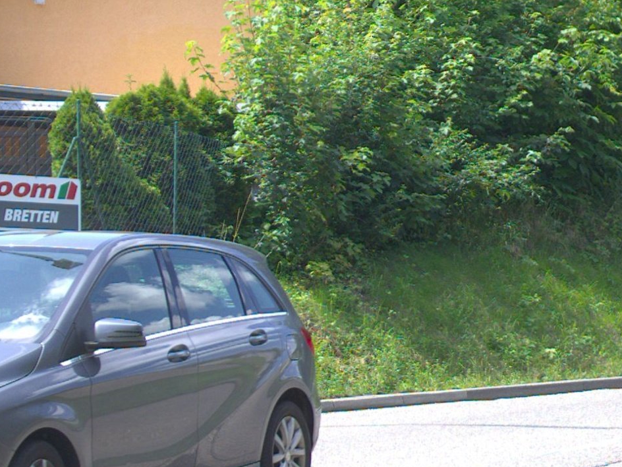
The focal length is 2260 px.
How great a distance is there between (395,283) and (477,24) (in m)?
5.63

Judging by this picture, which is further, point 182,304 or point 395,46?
point 395,46

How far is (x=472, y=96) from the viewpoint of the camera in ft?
88.8

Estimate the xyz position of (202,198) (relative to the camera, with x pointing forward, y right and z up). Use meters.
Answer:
(23.10, -1.11, 0.35)

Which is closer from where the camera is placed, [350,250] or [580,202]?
[350,250]

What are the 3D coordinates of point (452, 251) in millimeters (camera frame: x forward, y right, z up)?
(25595, 1603, -207)

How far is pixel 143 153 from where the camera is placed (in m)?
22.9

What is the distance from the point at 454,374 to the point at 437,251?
380 centimetres

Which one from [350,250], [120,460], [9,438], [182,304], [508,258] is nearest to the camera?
[9,438]

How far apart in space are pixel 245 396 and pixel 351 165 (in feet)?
39.5

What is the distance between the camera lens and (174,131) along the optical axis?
23.0 m

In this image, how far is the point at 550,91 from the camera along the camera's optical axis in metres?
27.8

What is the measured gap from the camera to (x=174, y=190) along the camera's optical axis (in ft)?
73.5

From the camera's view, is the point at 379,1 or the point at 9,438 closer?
the point at 9,438

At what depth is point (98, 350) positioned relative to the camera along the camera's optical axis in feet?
35.7

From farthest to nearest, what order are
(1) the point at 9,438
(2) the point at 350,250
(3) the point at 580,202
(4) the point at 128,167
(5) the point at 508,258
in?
(3) the point at 580,202, (5) the point at 508,258, (2) the point at 350,250, (4) the point at 128,167, (1) the point at 9,438

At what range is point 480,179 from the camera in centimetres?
2586

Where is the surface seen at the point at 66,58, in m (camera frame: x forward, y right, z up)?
(34.06, -3.66, 2.61)

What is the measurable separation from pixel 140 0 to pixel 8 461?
976 inches

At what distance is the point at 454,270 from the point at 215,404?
45.4 ft

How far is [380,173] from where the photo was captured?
23.2 metres

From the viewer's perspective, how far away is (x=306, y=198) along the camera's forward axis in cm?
2317

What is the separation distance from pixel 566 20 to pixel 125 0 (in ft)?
26.8
